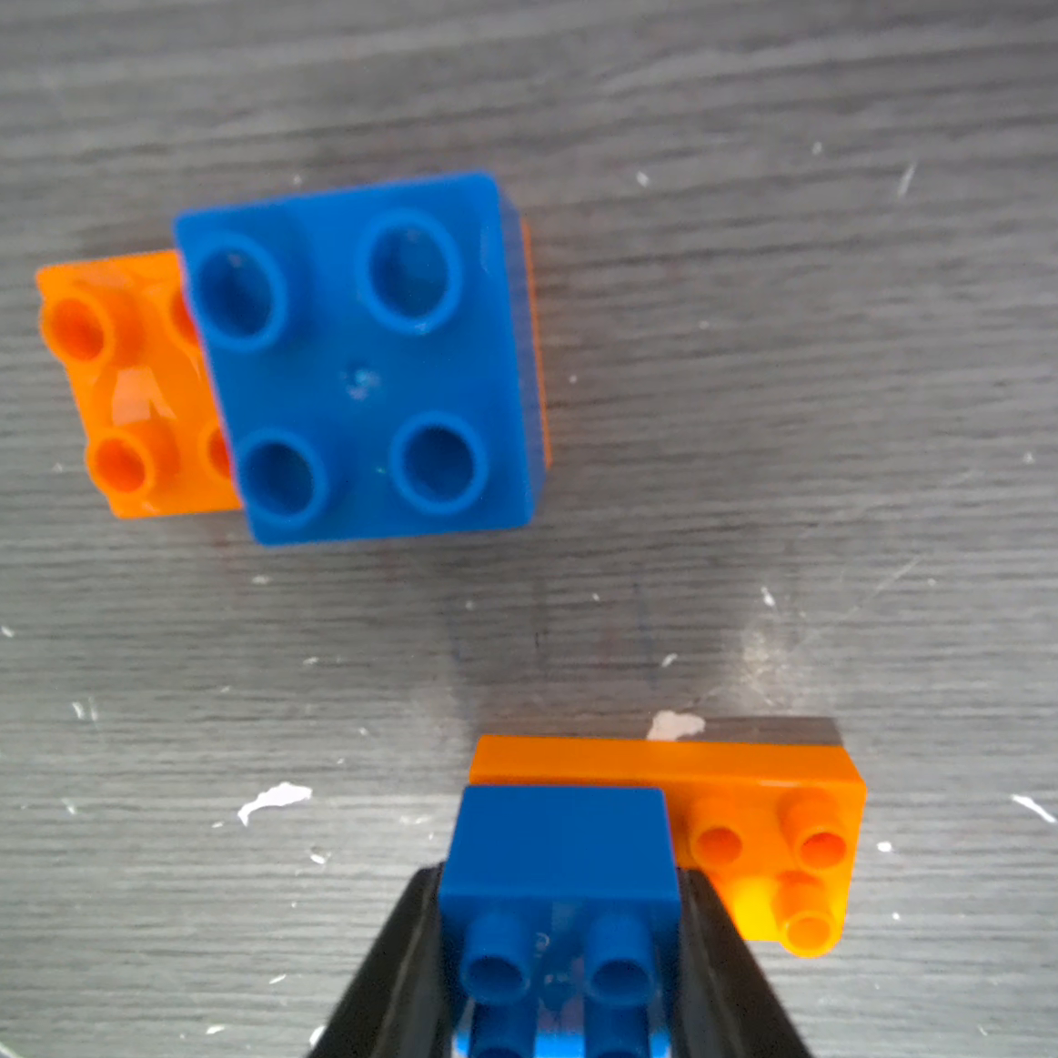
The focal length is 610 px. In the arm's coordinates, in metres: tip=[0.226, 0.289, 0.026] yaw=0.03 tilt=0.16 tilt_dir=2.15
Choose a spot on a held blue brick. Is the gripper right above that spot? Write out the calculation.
Held blue brick: at (562, 841)
Where the gripper would land: (587, 897)
Gap right in the image ≈ -0.004 m
Gap up in the image ≈ 0.013 m
Image right, in the arm's axes = (cos(yaw), sin(yaw)) = (cos(0.03), sin(0.03)) = (1.000, 0.030)
Image up, in the arm's axes = (-sin(yaw), cos(yaw)) = (-0.030, 1.000)
Move = gap right * image right + gap up * image up = -0.004 * (1.000, 0.030) + 0.013 * (-0.030, 1.000) = (-0.004, 0.013) m
New position = tip + move = (0.226, 0.289) + (-0.004, 0.013) = (0.222, 0.302) m
Distance to move = sqrt((-0.004)^2 + 0.013^2) = 0.014 m
Lined up (within 0.02 m)? 0.014 < 0.02, so yes
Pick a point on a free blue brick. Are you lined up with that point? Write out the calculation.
Free blue brick: at (362, 357)
Where the gripper would land: (587, 897)
Gap right in the image ≈ -0.022 m
Gap up in the image ≈ 0.075 m
Image right, in the arm's axes = (cos(yaw), sin(yaw)) = (cos(0.03), sin(0.03)) = (1.000, 0.030)
Image up, in the arm's axes = (-sin(yaw), cos(yaw)) = (-0.030, 1.000)
Move = gap right * image right + gap up * image up = -0.022 * (1.000, 0.030) + 0.075 * (-0.030, 1.000) = (-0.024, 0.074) m
New position = tip + move = (0.226, 0.289) + (-0.024, 0.074) = (0.202, 0.363) m
Distance to move = sqrt((-0.024)^2 + 0.074^2) = 0.078 m
Lined up (within 0.02 m)? 0.078 >= 0.02, so no
